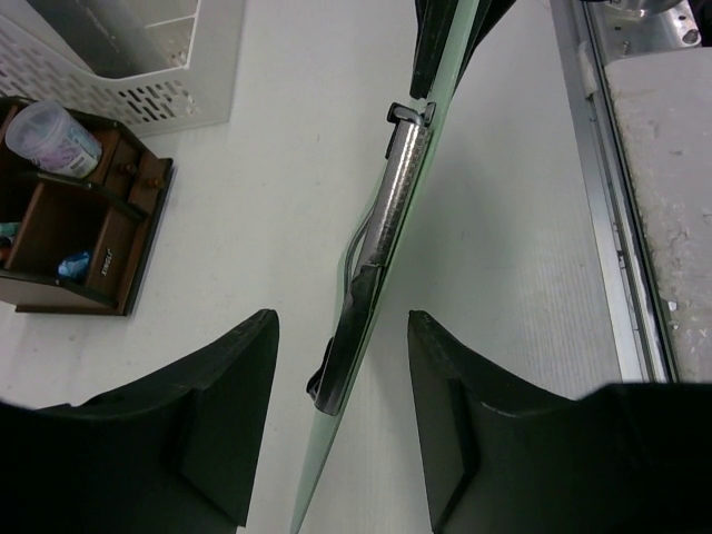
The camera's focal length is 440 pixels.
Identify whichever of the spot at pixel column 235, row 148 and the spot at pixel column 603, row 296 lies farther from the camera.

the spot at pixel column 235, row 148

Identify whichever of the spot at pixel column 255, row 31 and the spot at pixel column 628, row 132 lies farther from the camera.

the spot at pixel column 255, row 31

Identify whichever of the spot at pixel column 466, row 37 and the spot at pixel column 397, row 300 lies farther from the camera.

the spot at pixel column 397, row 300

Give me the depth of the spot at pixel column 607, row 279. In cm, please.

approximately 37.1 cm

Tell me how far it is between the spot at pixel column 255, row 31 and the spot at pixel column 466, row 37. In cm, please.

approximately 56.8 cm

How far off is the spot at pixel column 235, row 148 from the spot at pixel column 607, row 279? In cm, please.

approximately 42.3 cm

